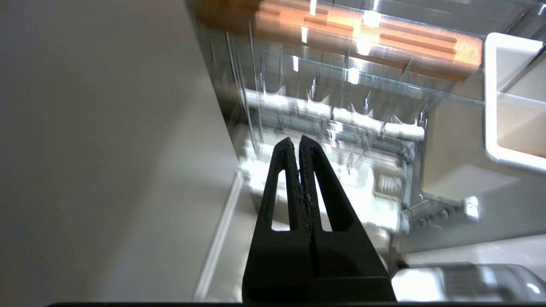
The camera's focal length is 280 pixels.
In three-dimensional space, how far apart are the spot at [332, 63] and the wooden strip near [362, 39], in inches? About 2.2 in
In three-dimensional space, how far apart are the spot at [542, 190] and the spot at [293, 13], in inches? About 15.3 in
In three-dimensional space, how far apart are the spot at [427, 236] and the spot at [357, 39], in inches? About 20.7 in
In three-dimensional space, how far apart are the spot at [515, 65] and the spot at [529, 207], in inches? About 7.6 in
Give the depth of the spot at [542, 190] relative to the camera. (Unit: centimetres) About 35.0 cm
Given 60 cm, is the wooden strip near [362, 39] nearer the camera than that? Yes
